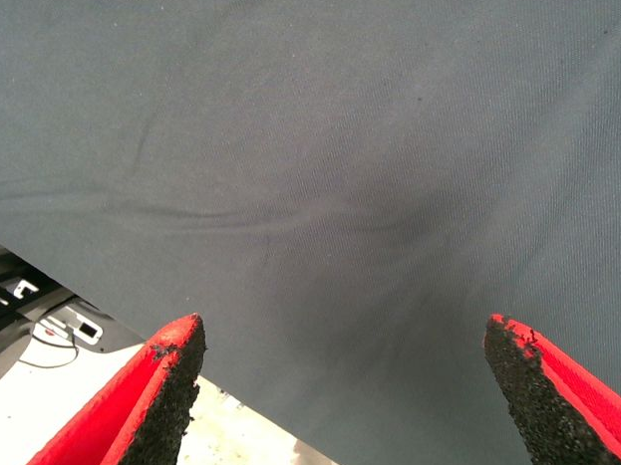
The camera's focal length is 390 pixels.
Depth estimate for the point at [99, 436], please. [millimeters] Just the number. 61
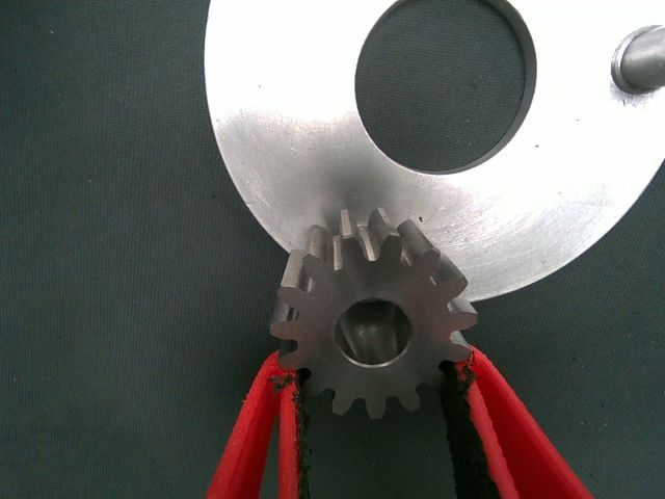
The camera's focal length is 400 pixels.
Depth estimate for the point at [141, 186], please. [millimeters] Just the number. 128
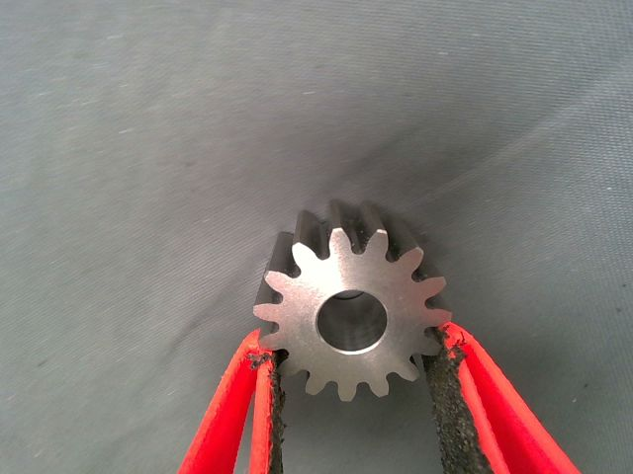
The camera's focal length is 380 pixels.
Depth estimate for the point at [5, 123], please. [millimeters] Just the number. 90
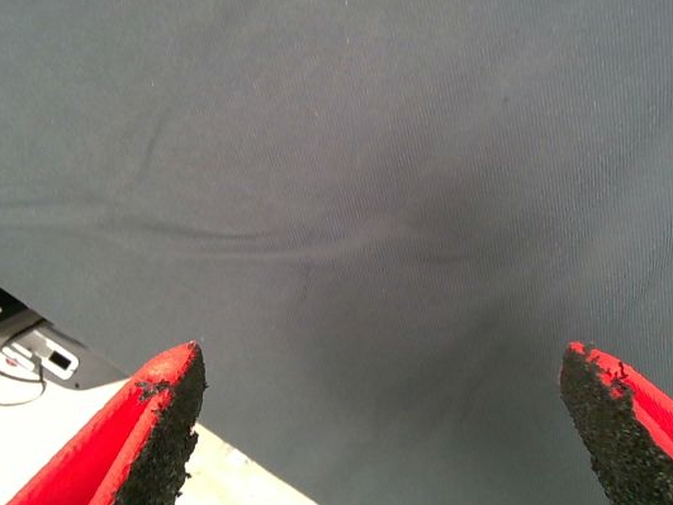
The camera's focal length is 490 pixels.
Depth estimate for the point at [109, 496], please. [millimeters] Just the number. 62
